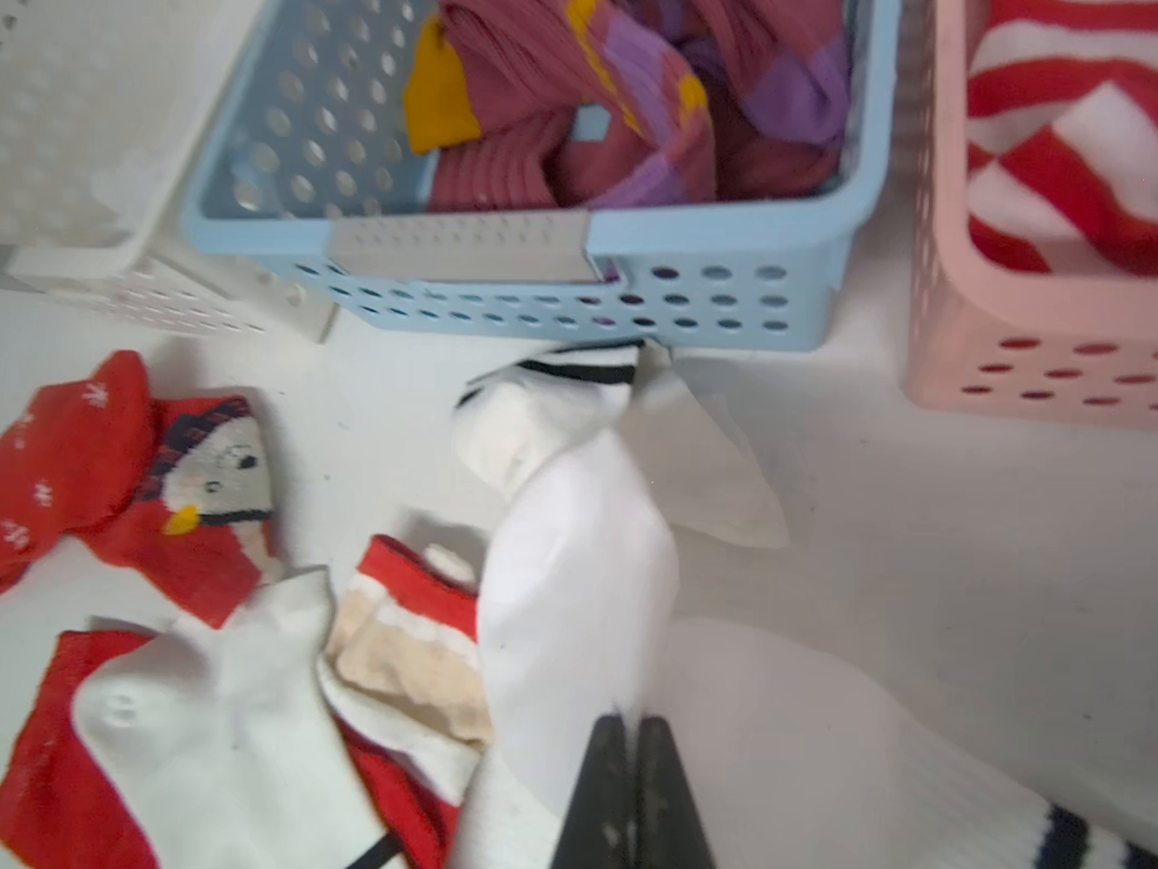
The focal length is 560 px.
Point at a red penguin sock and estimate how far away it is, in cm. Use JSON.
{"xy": [191, 532], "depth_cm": 20.5}
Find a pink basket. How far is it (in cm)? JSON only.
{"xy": [1097, 360], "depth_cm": 12.8}
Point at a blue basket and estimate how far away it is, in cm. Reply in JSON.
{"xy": [307, 187], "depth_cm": 21.5}
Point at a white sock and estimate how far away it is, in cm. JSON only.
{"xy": [208, 733], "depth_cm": 20.4}
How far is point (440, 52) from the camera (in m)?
0.24
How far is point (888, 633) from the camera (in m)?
0.17
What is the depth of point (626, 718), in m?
0.09
